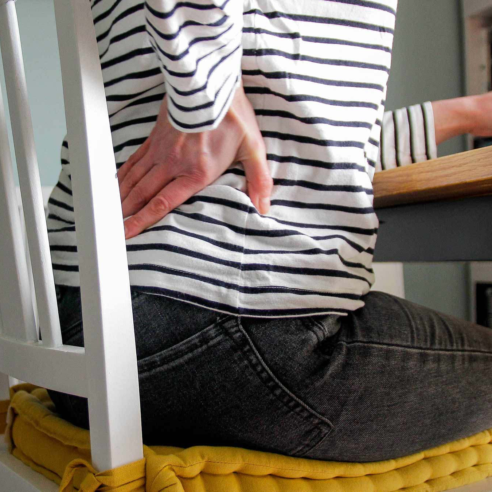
* **depth reading for the jeans pocket at pixel 222,397 (centimeters):** 62.9
* **camera depth of the grey jeans (centimeters):** 63.6
* **the point at 309,74 depth estimate (centimeters):** 67.4
* **measured depth of the point at 299,313 (centimeters):** 64.4
* **measured depth of the point at 125,348 (centimeters):** 58.1
* **depth at the point at 95,148 (centimeters):** 57.3
* **the jeans pocket at pixel 222,397 to the grey jeans at pixel 344,383 dist (centimeters):** 9.8
